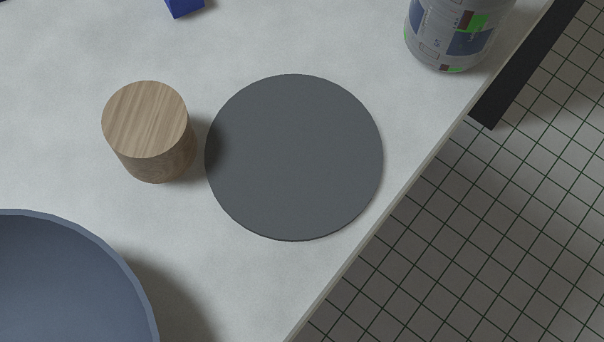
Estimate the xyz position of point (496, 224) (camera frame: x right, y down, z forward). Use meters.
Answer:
(0.374, 0.102, 1.246)

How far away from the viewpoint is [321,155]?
1.187 feet

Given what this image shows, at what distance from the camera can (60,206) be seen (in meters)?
0.35

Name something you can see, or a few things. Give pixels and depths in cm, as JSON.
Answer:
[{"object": "cylinder", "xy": [150, 131], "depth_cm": 32.8}]

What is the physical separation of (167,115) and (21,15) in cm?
13.8

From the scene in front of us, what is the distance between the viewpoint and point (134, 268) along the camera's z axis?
34.2cm

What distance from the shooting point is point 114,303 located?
31.5cm

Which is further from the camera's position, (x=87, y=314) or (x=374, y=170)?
(x=374, y=170)

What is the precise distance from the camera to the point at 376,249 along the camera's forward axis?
1225mm

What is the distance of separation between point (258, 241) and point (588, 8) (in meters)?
1.31

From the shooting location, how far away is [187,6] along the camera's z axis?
0.39 meters

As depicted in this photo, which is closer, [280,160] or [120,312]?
[120,312]

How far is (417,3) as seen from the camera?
351 millimetres

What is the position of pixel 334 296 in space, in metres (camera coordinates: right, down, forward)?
(0.060, 0.231, 1.193)

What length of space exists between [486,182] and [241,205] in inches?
39.57

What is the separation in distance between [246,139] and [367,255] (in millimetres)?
888

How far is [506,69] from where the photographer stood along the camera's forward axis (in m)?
1.13

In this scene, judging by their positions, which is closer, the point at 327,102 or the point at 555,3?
the point at 327,102
